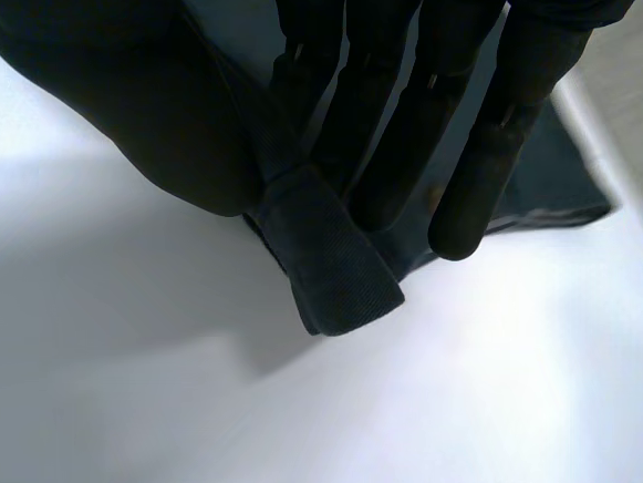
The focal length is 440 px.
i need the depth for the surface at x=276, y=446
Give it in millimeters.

I'd estimate 139 millimeters.

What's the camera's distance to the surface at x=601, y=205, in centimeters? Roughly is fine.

38 centimeters or so.

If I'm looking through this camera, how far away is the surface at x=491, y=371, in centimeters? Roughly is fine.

Roughly 23 centimeters from the viewpoint.

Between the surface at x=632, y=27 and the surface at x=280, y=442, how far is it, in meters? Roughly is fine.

Just about 0.64 meters.

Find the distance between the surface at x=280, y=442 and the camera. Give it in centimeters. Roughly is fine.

14 centimeters.

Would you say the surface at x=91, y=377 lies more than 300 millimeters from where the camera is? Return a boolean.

false

